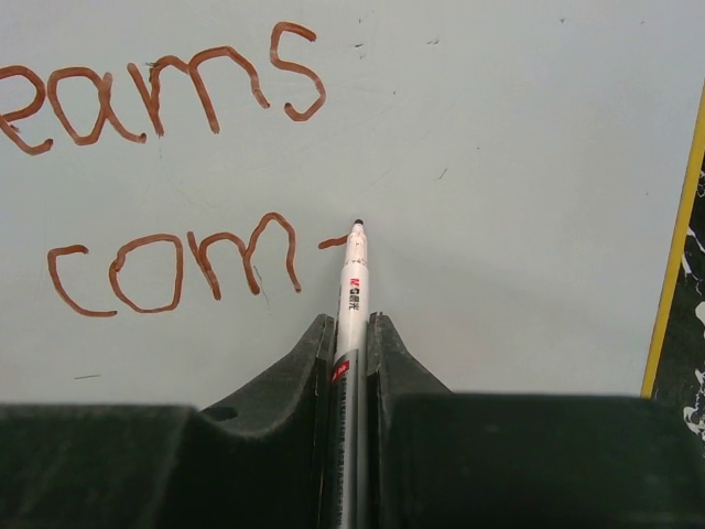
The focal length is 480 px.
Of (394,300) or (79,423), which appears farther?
(394,300)

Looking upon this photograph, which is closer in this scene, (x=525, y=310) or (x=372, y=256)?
(x=372, y=256)

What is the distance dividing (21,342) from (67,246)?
54mm

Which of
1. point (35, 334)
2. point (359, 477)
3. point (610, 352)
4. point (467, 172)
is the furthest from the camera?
point (610, 352)

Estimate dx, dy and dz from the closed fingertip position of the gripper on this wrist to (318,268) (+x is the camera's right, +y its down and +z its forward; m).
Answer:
(-0.014, -0.017, 0.058)

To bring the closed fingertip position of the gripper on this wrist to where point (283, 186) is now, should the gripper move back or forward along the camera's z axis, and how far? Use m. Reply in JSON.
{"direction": "forward", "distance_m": 0.042}

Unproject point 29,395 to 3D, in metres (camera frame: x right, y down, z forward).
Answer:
(-0.150, 0.061, 0.227)

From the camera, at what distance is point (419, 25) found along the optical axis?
0.548 ft

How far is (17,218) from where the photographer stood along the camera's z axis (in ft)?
0.635

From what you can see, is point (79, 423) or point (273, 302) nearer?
point (79, 423)

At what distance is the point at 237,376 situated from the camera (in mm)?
231

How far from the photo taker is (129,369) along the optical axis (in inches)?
8.81

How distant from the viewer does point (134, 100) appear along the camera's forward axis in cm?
17.7

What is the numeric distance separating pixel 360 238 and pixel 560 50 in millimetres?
101

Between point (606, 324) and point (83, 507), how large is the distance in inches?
9.89

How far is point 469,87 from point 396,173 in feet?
0.139

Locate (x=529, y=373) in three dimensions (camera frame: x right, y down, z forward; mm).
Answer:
(95, 58, 249)

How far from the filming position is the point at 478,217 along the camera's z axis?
7.94 inches

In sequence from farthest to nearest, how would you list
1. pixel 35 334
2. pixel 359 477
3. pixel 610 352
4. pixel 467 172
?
pixel 610 352, pixel 35 334, pixel 467 172, pixel 359 477

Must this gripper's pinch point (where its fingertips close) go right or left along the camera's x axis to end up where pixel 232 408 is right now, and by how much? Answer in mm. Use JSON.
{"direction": "left", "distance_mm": 19}

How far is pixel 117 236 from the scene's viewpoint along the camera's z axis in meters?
0.197

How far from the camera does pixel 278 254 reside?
203 millimetres

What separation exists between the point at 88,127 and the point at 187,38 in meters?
0.050

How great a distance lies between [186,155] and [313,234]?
0.057 m

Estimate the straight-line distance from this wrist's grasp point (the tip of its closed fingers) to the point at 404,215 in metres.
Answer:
0.067

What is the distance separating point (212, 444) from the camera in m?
0.042

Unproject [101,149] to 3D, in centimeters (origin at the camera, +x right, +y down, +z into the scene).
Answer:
(-9.4, -4.3, 18.4)
